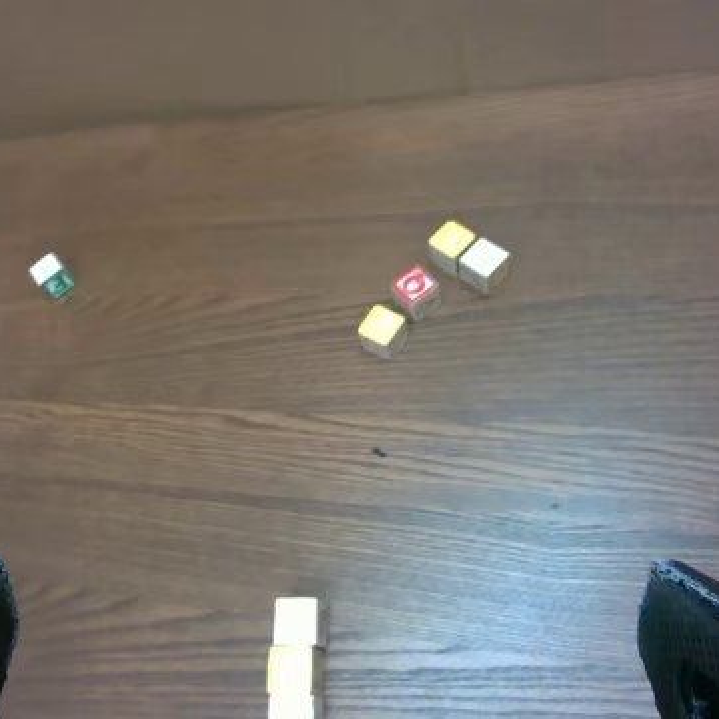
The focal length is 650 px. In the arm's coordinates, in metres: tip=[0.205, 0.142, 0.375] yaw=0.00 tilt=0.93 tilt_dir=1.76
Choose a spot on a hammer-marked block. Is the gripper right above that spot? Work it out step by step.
Hammer-marked block: at (384, 328)
Spot straight below the gripper: (466, 673)
Offset right in the image: about -0.042 m
Offset up in the image: about 0.257 m
Image right, in the arm's axes = (cos(yaw), sin(yaw)) = (cos(0.00), sin(0.00)) = (1.000, 0.000)
Image up, in the arm's axes = (-sin(yaw), cos(yaw)) = (0.000, 1.000)
Move = offset right * image right + offset up * image up = -0.042 * (1.000, 0.000) + 0.257 * (0.000, 1.000) = (-0.042, 0.257) m
Goal = tip + move = (0.205, 0.142) + (-0.042, 0.257) = (0.163, 0.399) m
Length of the move = sqrt((-0.042)^2 + 0.257^2) = 0.260 m
Lined up (within 0.02 m)? 0.260 >= 0.02, so no
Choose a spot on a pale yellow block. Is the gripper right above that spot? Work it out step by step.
Pale yellow block: at (296, 662)
Spot straight below the gripper: (466, 673)
Offset right in the image: about -0.109 m
Offset up in the image: about 0.006 m
Image right, in the arm's axes = (cos(yaw), sin(yaw)) = (cos(0.00), sin(0.00)) = (1.000, 0.000)
Image up, in the arm's axes = (-sin(yaw), cos(yaw)) = (0.000, 1.000)
Move = offset right * image right + offset up * image up = -0.109 * (1.000, 0.000) + 0.006 * (0.000, 1.000) = (-0.109, 0.006) m
Goal = tip + move = (0.205, 0.142) + (-0.109, 0.006) = (0.096, 0.148) m
Length of the move = sqrt((-0.109)^2 + 0.006^2) = 0.109 m
Lined up (within 0.02 m)? 0.109 >= 0.02, so no
